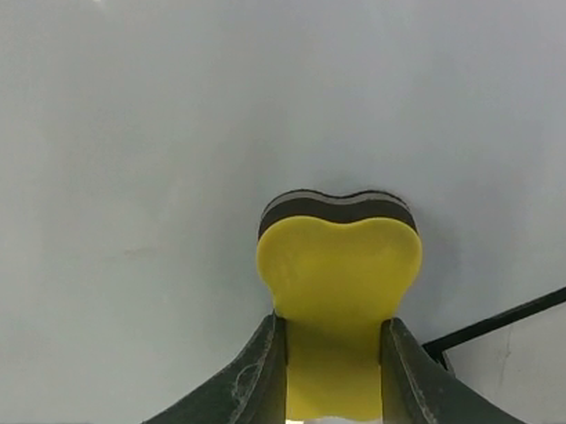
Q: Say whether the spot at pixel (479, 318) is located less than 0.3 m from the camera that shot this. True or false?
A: True.
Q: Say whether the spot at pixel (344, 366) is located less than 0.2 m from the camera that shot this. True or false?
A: True.
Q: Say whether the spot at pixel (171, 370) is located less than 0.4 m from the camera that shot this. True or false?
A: True.
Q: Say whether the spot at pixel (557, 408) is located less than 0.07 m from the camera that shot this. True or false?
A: False.
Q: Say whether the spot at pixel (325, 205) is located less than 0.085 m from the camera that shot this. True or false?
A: False.
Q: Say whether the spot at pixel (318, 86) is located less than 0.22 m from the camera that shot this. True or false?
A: True.
